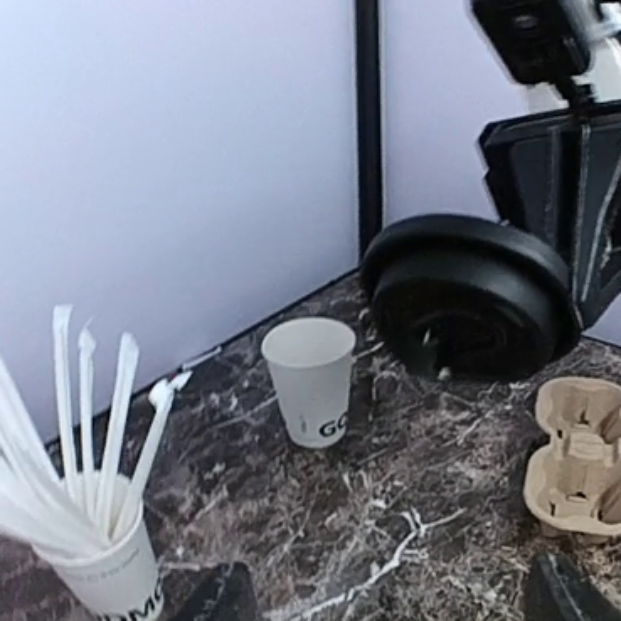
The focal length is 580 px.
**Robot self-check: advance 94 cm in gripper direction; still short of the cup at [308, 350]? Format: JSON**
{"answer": false}

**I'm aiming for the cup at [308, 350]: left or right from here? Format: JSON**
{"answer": "left"}

